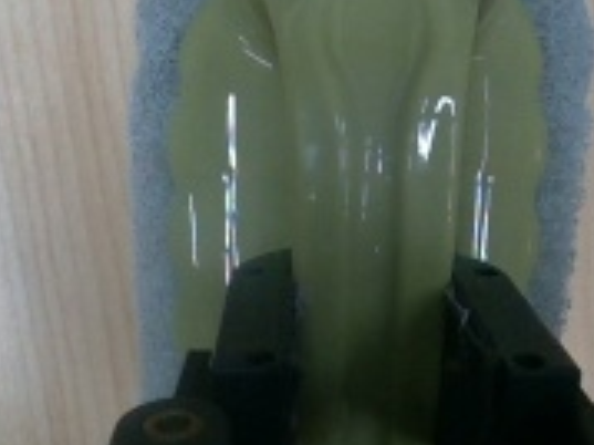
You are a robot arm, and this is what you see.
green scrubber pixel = column 370, row 134
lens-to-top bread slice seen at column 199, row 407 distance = Not found.
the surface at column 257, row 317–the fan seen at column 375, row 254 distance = Fan not visible.
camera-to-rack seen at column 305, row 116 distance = Rack not found.
